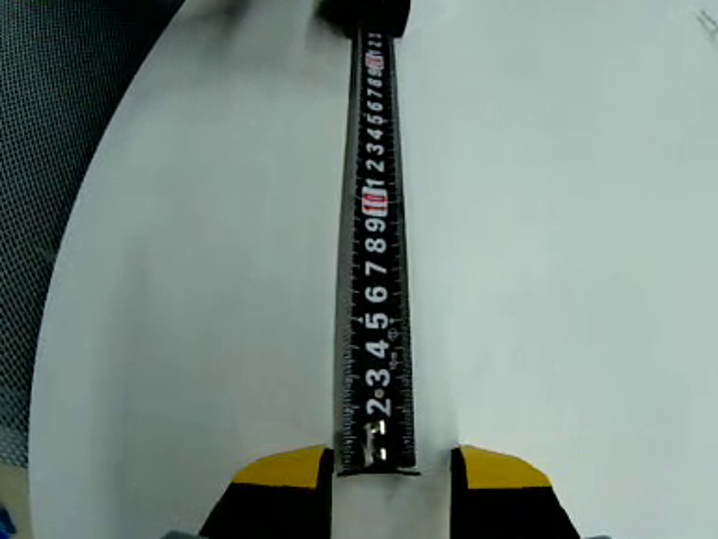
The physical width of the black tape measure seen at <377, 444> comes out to 0.023 m.
